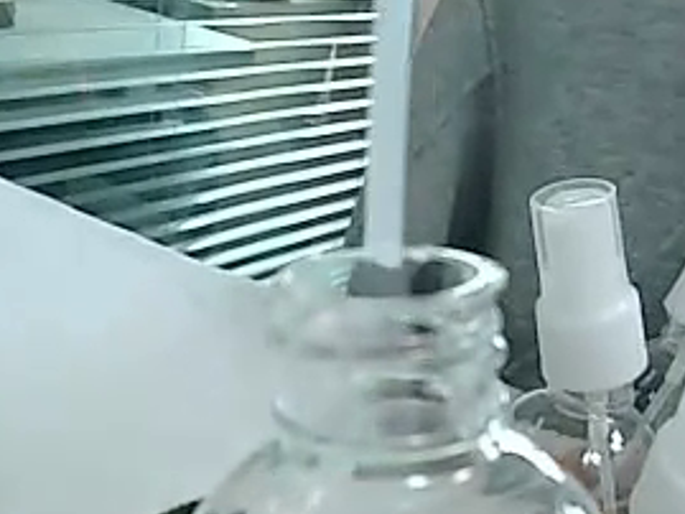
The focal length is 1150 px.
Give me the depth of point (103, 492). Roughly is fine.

15 in

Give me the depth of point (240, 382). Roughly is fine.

18 in

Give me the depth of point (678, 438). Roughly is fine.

7 in

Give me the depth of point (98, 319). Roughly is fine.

19 in

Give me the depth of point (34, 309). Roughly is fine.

19 in

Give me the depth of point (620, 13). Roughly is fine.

18 in

